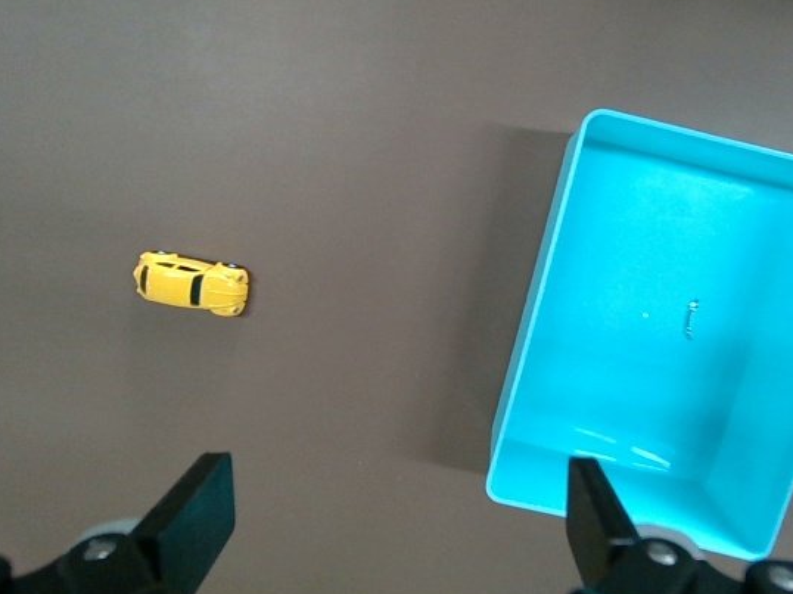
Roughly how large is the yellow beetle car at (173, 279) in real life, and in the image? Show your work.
Real size ≈ 10.5 cm
Opposite edges: (133, 272), (246, 293)
Size in the image = √((246 - 133)² + (293 - 272)²) = 115 px
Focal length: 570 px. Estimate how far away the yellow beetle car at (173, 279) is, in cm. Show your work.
Depth = focal length · real size / size in the image = 570 · 10.5 / 115 = 52.0 cm
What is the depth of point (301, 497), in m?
0.58
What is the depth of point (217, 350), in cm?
56.0
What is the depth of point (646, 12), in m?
0.50
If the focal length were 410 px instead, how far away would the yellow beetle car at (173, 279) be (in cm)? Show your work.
Depth = focal length · real size / size in the image = 410 · 10.5 / 115 = 37.4 cm
